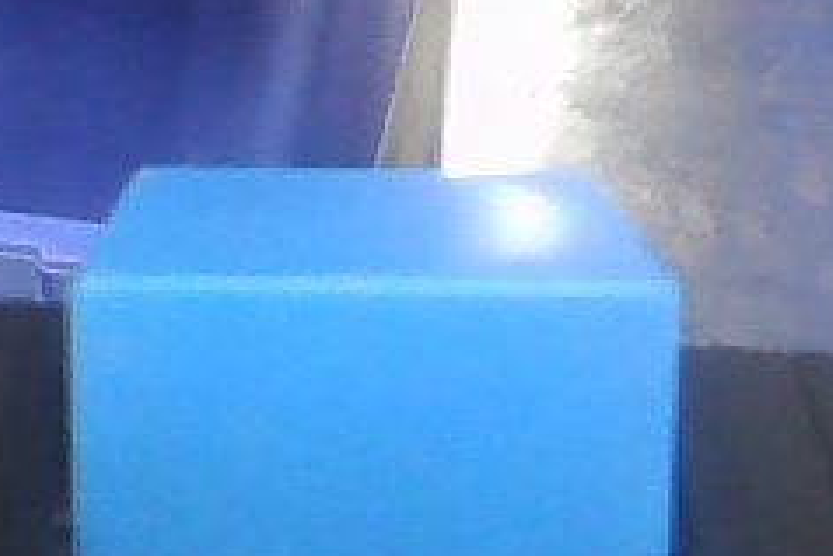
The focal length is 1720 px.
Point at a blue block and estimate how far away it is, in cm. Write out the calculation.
Position in the image: (372, 396)
Edge pixels: (78, 508), (670, 508)
Apparent span = 670 - 78 = 592 px
Actual span ≈ 3.3 cm
Depth = focal length · actual span / apparent span = 1720 · 3.3 / 592 = 9.6 cm
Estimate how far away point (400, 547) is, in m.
0.096
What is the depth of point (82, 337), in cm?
9.2
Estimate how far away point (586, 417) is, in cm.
9.5
